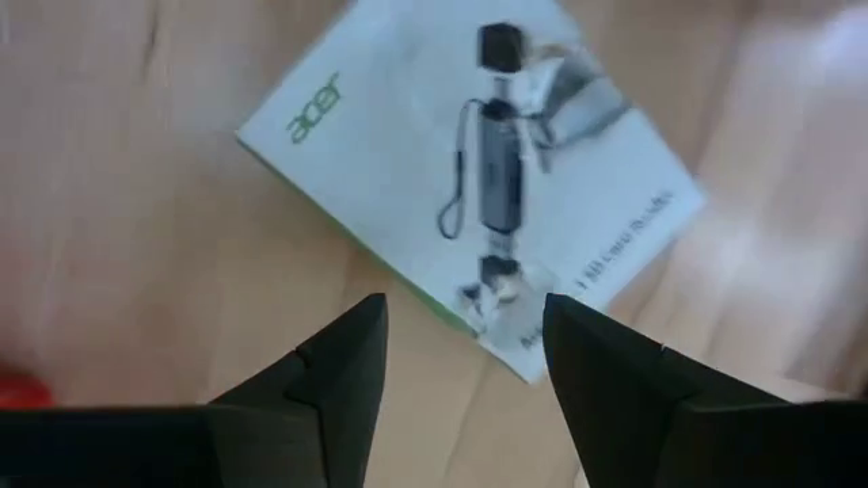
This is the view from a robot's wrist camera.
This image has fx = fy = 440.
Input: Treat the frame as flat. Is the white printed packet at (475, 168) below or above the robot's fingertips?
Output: Above
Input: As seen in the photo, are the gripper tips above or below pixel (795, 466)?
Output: Above
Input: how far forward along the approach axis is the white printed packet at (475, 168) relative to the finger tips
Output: 2.7 centimeters
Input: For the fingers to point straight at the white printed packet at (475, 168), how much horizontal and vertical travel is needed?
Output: Right by 0.1 centimeters, up by 3.2 centimeters
